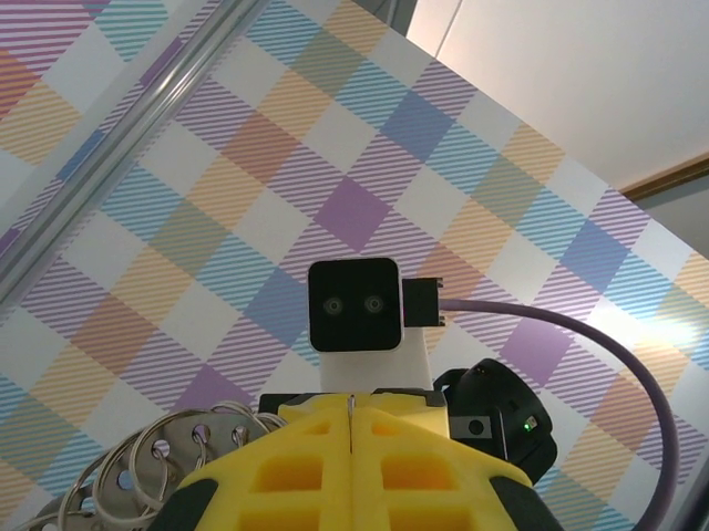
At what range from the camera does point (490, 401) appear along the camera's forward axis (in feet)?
0.802

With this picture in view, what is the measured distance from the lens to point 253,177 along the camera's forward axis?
0.661 m

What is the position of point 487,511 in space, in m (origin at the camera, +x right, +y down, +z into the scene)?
(0.018, 0.032, 0.056)

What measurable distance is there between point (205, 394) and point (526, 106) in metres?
2.257

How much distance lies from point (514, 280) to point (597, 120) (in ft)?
6.080

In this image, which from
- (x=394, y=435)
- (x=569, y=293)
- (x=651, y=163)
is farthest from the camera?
(x=651, y=163)

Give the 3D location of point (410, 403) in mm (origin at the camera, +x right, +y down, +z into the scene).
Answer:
(20, 43, 138)

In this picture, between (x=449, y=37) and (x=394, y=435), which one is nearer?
(x=394, y=435)

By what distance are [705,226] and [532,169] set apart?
89.60 inches

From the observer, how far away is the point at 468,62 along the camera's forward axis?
2251mm

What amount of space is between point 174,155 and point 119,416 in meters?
0.390

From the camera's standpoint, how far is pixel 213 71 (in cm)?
67.2

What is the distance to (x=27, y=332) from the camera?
2.021ft

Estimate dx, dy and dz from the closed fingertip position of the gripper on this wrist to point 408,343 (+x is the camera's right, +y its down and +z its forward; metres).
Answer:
(0.026, 0.000, 0.105)

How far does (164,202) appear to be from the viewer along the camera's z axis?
0.649 metres

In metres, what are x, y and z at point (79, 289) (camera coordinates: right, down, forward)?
(-0.392, 0.033, 0.628)

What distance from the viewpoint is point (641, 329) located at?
68.1cm

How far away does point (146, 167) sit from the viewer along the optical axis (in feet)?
2.139

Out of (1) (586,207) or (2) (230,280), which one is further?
(1) (586,207)

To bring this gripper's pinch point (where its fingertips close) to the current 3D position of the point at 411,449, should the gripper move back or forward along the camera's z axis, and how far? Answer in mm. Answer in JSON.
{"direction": "back", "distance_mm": 21}

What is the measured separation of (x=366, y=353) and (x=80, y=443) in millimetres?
593

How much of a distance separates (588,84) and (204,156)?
1.929 m

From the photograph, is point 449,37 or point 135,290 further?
point 449,37

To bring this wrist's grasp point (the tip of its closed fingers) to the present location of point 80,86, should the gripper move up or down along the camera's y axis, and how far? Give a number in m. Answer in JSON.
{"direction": "up", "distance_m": 0.254}

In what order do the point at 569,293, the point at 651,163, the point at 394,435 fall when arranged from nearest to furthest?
the point at 394,435, the point at 569,293, the point at 651,163

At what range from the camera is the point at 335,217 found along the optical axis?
0.664m

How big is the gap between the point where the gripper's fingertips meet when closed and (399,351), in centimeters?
10.7
